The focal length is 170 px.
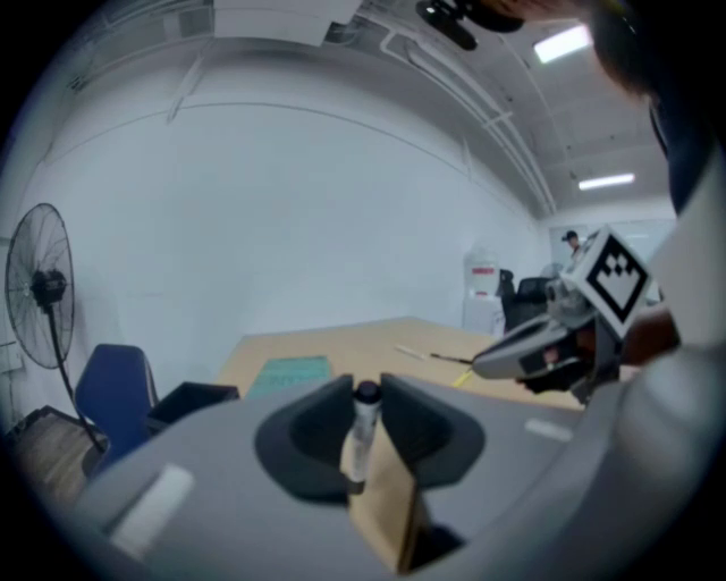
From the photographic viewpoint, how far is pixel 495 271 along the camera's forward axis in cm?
122.2

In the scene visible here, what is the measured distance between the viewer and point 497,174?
6.149 feet

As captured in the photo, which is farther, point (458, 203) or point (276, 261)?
point (458, 203)

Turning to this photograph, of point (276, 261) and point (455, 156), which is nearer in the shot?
point (276, 261)

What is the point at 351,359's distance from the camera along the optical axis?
509mm

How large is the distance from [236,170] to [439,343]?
4.038 feet

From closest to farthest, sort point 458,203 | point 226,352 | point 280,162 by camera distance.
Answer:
point 226,352
point 280,162
point 458,203

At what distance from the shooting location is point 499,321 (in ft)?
4.068

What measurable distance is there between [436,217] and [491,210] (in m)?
1.177

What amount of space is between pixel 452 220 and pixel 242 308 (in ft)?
5.313

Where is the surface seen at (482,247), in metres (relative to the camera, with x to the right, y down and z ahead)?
(1.021, -0.370, 1.280)

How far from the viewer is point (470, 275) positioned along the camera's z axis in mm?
1387

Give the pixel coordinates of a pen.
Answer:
[359, 436]

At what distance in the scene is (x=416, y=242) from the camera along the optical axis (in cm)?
114.1

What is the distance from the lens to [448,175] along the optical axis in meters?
1.309

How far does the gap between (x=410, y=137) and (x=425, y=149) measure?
0.178 meters

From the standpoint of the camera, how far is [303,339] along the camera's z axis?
676 mm

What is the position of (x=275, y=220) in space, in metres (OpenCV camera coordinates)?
(-0.434, -0.343, 0.746)
